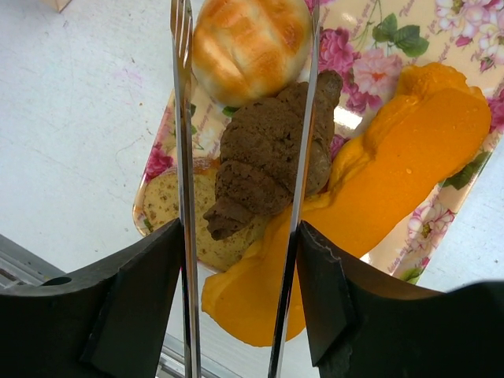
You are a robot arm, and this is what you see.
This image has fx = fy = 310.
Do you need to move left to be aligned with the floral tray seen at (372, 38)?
Nope
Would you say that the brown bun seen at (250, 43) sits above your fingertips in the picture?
Yep
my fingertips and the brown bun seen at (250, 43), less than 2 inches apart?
Nope
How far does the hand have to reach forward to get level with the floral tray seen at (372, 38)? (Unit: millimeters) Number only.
132
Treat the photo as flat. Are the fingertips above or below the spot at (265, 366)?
Above
